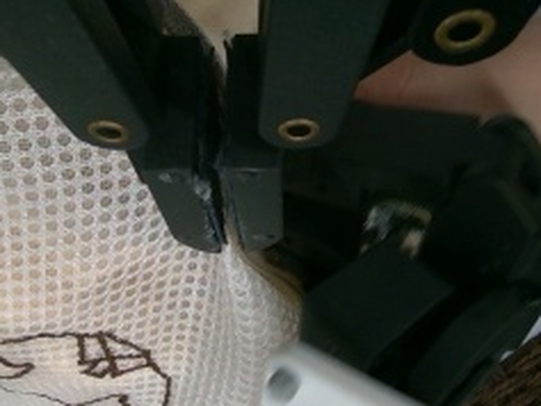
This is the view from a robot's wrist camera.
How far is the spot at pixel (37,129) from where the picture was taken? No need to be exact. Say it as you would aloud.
one hundred ten millimetres
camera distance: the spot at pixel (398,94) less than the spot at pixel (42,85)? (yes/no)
no
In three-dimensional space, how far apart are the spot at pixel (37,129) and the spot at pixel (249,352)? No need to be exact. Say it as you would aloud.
ninety-five millimetres
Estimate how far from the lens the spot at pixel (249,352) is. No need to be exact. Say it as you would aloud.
one hundred sixty-two millimetres
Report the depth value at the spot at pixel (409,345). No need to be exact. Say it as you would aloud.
one hundred five millimetres
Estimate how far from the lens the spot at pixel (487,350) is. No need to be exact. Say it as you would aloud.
one hundred eight millimetres
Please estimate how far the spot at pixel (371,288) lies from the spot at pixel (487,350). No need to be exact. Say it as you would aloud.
twenty-nine millimetres
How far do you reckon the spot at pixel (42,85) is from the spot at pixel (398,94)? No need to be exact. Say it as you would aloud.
one hundred seventeen millimetres
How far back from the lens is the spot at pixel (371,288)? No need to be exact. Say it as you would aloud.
one hundred nine millimetres
